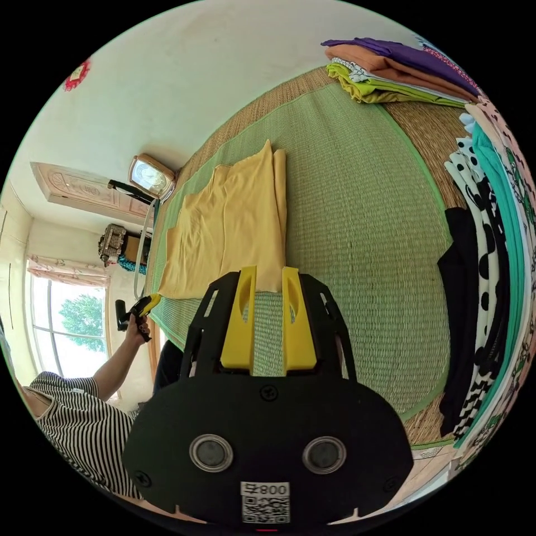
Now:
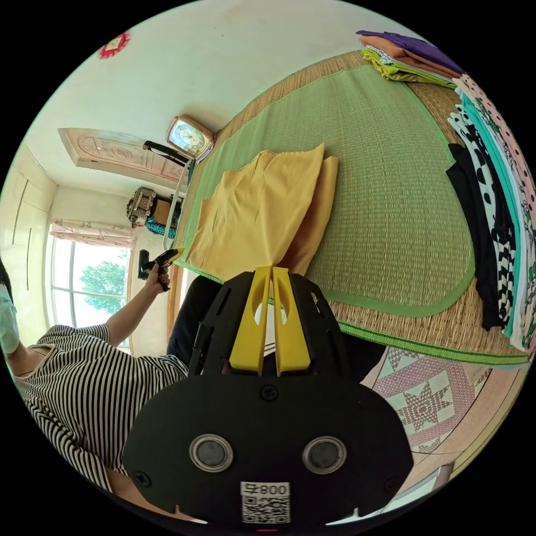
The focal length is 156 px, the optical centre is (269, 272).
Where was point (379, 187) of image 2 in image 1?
[344, 289]
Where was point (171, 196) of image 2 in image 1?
[140, 231]
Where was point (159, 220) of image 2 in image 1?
[130, 258]
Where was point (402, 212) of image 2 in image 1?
[370, 327]
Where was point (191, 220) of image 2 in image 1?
[157, 272]
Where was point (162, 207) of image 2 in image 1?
[132, 244]
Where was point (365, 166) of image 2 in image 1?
[328, 253]
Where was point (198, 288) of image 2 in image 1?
[170, 356]
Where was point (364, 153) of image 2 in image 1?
[328, 230]
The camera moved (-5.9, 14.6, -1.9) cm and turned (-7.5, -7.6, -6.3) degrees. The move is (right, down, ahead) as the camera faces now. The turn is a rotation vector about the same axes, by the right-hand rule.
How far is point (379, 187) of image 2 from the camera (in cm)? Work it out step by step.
In image 1: (344, 289)
Lens distortion: too large to triangulate
Depth by eye ~ 19.3 cm
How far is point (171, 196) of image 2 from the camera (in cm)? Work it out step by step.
In image 1: (140, 231)
Lens distortion: too large to triangulate
Depth by eye ~ 214.5 cm
